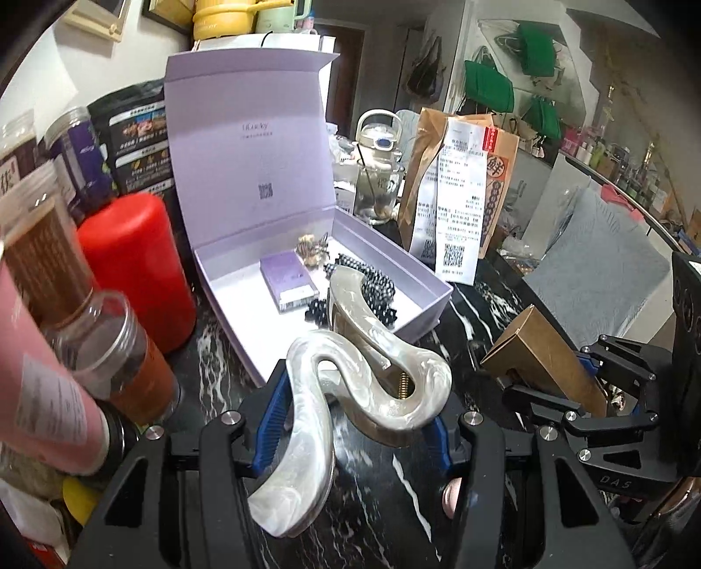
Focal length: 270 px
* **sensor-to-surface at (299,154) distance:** 32.9 cm.
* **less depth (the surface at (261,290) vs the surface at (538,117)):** The surface at (261,290).
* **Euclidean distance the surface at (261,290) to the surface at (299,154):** 19.3 cm.
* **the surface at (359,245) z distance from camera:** 38.9 cm.
